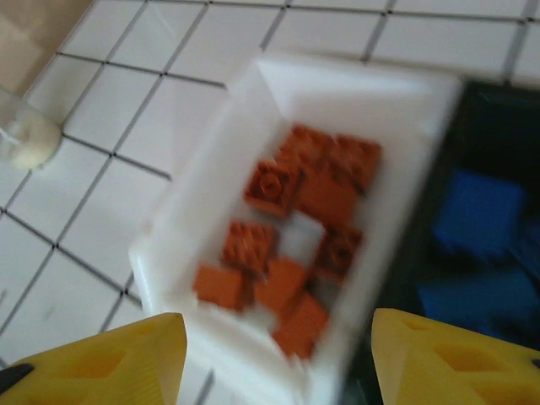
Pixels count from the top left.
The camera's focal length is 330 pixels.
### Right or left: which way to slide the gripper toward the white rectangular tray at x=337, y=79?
Right for the white rectangular tray at x=337, y=79.

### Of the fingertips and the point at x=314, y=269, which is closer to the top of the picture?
The point at x=314, y=269 is closer to the top edge than the fingertips.

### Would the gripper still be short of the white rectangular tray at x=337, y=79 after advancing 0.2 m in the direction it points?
Nope.

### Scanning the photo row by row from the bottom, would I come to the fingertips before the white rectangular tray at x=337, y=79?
Yep.

